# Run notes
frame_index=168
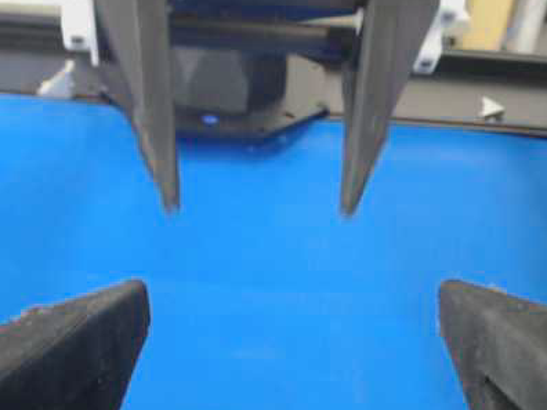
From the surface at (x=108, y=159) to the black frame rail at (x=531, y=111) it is 419 millimetres.
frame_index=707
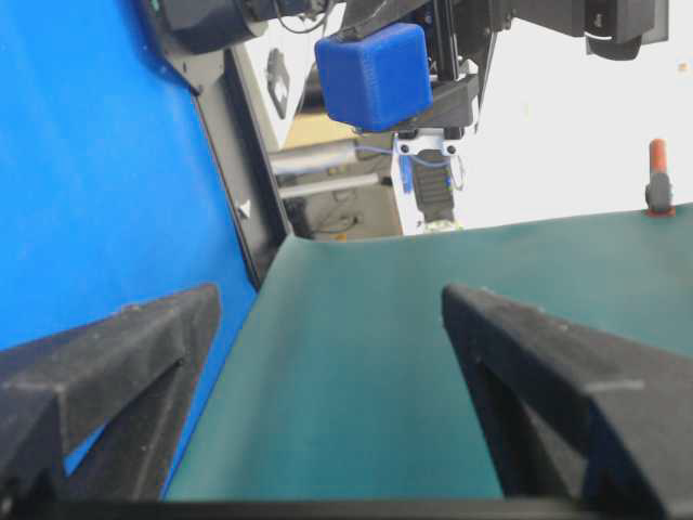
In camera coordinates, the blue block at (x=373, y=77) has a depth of 313 millimetres.
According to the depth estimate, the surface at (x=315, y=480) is 633 millimetres from the camera.
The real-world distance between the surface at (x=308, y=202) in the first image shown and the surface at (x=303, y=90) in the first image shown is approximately 158 millimetres.
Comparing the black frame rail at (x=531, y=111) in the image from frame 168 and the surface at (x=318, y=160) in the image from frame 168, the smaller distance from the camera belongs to the surface at (x=318, y=160) in the image from frame 168.
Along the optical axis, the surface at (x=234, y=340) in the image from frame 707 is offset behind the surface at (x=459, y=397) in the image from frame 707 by 113 millimetres.
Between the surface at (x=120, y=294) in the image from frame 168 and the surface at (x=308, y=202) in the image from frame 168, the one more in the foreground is the surface at (x=120, y=294) in the image from frame 168.
